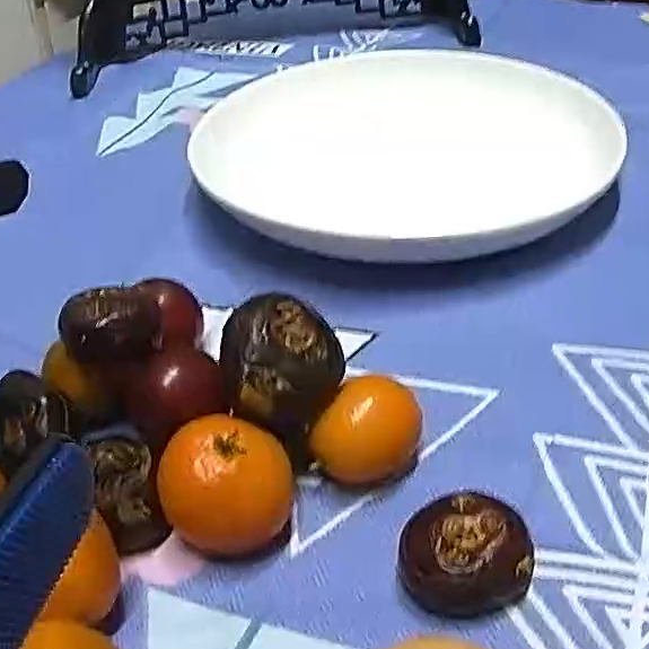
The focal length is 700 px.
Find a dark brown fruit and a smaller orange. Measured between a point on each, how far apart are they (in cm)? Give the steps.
Dark brown fruit: pixel (467, 546), depth ≈ 18.9 cm
Smaller orange: pixel (367, 433), depth ≈ 22.3 cm
Gap across the image ≈ 4.0 cm
Depth gap = 22.3 - 18.9 = 3.4 cm
Total distance = √(gap across the image² + depth gap²) = √(4.0² + 3.4²) = 5.2 cm
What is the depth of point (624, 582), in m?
0.19
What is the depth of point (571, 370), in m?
0.28
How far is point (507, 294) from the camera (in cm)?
31.9
